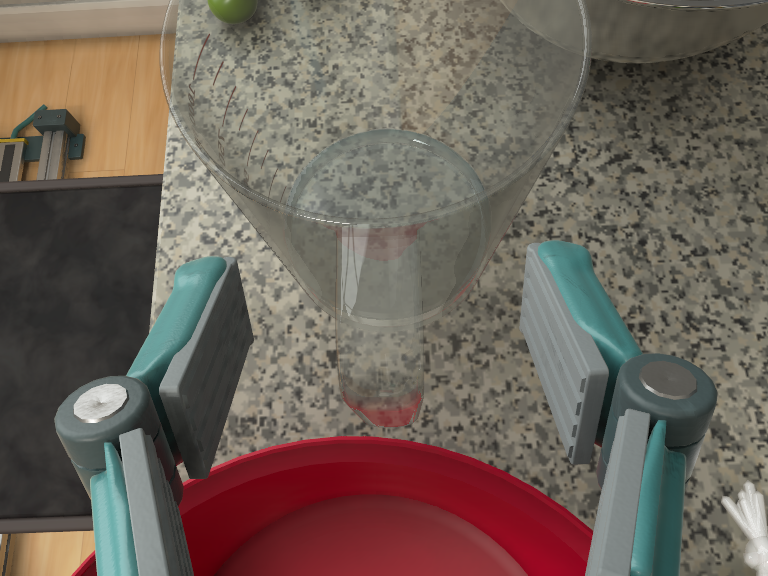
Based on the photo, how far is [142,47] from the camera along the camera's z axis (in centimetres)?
141.1

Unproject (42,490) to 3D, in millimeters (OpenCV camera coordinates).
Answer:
(-373, 221, 659)

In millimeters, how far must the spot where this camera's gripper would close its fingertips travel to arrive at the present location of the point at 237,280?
34

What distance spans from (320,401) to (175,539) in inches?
7.62

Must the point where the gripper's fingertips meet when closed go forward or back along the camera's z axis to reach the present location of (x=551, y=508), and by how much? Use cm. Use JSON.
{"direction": "forward", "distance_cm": 3.5}

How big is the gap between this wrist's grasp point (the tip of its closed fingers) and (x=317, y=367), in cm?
15.5

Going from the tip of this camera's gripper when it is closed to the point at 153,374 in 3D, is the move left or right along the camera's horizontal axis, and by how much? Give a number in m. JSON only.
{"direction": "left", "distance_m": 0.041}

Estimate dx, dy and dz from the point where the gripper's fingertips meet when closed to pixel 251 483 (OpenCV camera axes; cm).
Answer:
(-4.0, 5.3, 4.8)

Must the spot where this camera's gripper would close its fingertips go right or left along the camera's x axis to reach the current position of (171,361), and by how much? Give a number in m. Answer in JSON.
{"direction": "left", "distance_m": 0.038}

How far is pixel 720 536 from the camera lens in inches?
10.09

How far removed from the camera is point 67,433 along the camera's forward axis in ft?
0.308

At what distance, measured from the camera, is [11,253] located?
2.459 feet

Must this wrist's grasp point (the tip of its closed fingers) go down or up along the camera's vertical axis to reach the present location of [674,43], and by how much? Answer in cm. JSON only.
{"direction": "up", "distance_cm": 11.3}

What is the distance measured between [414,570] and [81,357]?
0.582 metres

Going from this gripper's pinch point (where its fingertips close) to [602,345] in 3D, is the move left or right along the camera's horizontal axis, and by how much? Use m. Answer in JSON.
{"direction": "right", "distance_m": 0.039}

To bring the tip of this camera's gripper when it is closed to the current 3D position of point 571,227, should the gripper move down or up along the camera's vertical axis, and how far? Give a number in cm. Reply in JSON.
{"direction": "up", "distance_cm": 3.7}

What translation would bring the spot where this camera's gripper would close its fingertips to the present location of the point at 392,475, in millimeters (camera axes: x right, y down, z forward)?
(3, 56, 66)

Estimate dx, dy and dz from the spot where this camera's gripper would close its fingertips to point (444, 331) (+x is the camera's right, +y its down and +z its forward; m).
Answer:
(0.029, 0.014, 0.152)

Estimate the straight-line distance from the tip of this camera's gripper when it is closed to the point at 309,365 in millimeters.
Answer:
156

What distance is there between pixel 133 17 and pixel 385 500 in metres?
1.432
